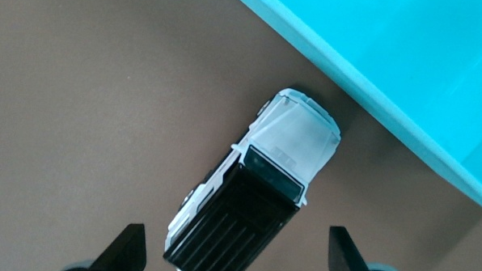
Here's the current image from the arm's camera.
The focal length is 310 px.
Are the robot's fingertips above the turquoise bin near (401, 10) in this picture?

nope

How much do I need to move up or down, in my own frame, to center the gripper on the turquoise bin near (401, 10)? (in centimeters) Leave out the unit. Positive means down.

-12.5

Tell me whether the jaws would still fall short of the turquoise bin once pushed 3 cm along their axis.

yep

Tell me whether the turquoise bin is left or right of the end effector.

right

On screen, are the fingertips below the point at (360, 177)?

yep

